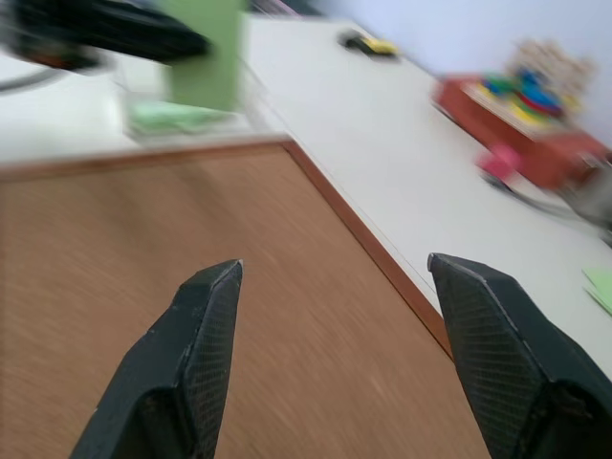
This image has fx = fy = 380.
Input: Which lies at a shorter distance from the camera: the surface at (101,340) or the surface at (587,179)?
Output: The surface at (101,340).
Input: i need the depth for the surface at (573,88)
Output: Around 50.3 cm.
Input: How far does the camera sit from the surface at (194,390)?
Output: Around 6.4 cm.
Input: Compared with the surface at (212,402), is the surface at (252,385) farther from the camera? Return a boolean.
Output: True
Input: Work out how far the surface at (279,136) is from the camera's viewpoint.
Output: Around 45.0 cm.
